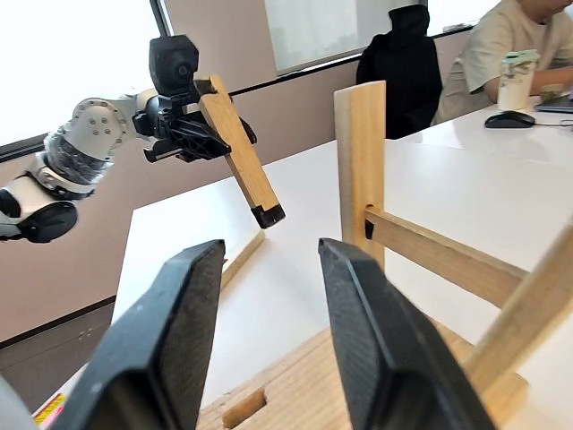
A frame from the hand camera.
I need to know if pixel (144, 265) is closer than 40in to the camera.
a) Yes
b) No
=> a
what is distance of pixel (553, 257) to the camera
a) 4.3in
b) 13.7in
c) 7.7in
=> a
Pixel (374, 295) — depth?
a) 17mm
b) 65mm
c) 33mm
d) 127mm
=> b
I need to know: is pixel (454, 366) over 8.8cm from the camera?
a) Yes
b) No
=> b
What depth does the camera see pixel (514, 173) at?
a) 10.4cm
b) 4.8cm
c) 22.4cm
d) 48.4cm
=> d
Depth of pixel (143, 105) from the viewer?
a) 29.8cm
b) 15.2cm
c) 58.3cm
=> a
